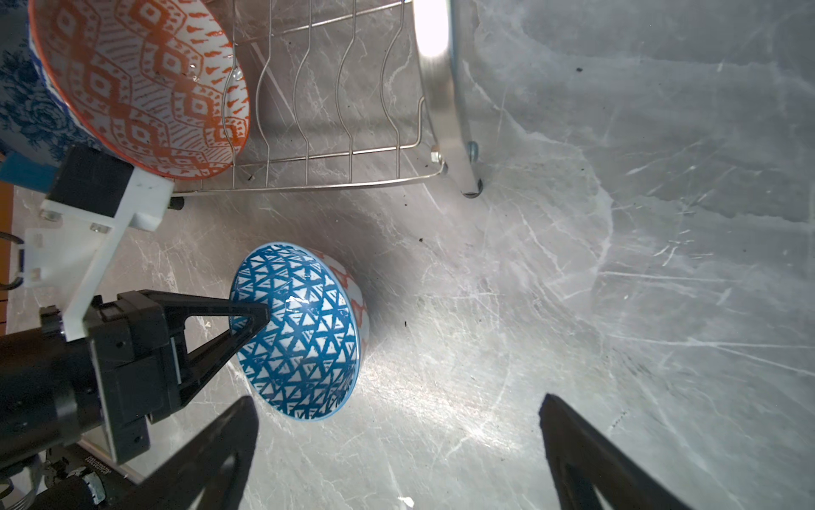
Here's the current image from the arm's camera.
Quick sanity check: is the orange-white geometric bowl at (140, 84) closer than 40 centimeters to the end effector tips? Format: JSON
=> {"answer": true}
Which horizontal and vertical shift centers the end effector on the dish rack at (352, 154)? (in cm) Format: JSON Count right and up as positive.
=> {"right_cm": -3.6, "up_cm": 4.5}
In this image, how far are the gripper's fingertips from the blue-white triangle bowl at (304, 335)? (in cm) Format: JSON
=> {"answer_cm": 16.6}
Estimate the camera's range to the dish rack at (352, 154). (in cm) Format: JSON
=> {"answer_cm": 24.3}
